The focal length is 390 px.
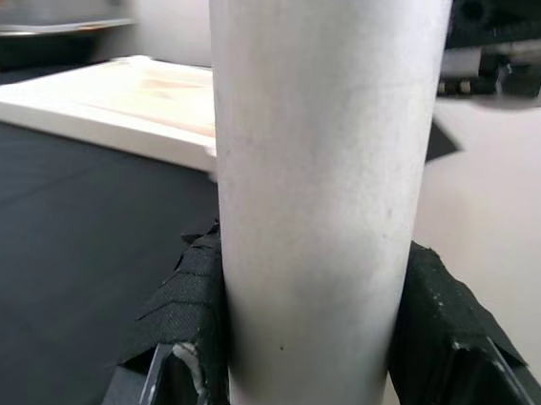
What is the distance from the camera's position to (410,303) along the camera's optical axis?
0.239 ft

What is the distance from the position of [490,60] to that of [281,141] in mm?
109

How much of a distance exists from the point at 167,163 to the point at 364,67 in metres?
0.442

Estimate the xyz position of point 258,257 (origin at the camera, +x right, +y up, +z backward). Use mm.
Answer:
(-2, -9, -64)

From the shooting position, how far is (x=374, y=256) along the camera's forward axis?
0.204ft

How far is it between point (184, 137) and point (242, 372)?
429mm

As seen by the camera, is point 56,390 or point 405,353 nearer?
point 405,353

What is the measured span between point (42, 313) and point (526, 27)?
312 mm

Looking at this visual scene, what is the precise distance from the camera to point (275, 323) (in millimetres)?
67

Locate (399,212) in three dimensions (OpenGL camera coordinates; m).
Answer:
(0.021, -0.002, -0.062)

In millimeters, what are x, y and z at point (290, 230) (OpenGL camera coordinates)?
(3, -4, -60)

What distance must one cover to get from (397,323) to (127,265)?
276 mm

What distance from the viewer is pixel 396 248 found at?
0.212ft

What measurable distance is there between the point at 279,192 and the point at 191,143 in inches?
16.84

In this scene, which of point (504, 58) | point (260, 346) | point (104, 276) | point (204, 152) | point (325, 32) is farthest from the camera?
point (204, 152)

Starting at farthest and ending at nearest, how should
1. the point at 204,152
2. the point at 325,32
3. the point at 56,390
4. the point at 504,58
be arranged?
the point at 204,152, the point at 56,390, the point at 504,58, the point at 325,32

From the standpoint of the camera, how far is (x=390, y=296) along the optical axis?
69 millimetres

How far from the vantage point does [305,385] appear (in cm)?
7.1

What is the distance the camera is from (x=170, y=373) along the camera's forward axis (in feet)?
0.192

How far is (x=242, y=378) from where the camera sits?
0.078 metres

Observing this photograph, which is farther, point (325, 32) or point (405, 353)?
point (405, 353)

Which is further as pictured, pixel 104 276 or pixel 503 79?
pixel 104 276

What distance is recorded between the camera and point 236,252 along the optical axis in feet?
0.222
